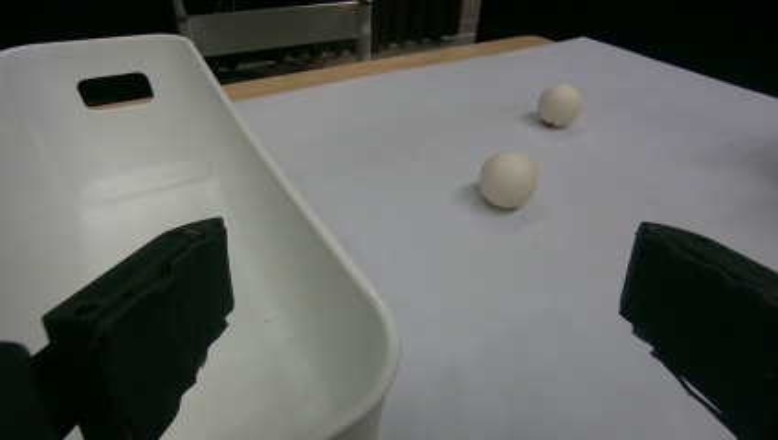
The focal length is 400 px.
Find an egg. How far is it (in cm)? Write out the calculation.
Position in the image: (560, 101)
Endpoints: (544, 90), (573, 118)
Apparent size = sqrt((573 - 544)**2 + (118 - 90)**2) = 40 px
Actual size ~ 3.8 cm
Depth = focal length * actual size / apparent size = 400 * 3.8 / 40 = 38.0 cm
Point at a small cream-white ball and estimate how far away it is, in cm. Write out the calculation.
Position in the image: (509, 171)
Endpoints: (479, 179), (536, 179)
Apparent size = 536 - 479 = 57 px
Actual size ~ 3.8 cm
Depth = focal length * actual size / apparent size = 400 * 3.8 / 57 = 26.7 cm
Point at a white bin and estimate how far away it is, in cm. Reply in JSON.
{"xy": [118, 173], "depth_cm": 27.9}
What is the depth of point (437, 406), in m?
0.18
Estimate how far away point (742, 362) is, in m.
0.06
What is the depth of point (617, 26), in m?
0.80
